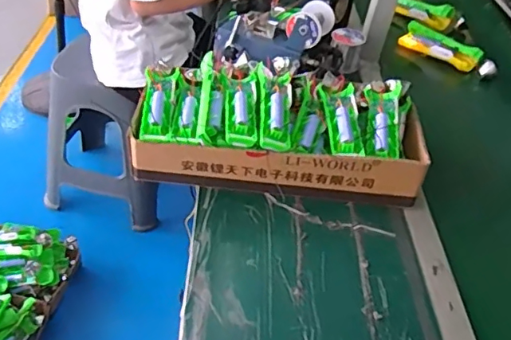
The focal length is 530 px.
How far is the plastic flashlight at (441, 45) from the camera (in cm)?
114.1
